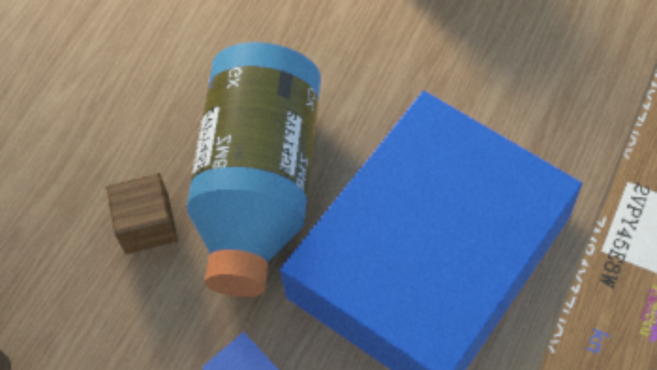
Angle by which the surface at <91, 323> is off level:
0°
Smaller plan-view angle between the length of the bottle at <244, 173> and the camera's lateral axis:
84°
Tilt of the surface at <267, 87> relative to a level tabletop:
13°
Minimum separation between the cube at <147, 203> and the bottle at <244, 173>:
1.0 centimeters
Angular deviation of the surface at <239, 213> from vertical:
55°
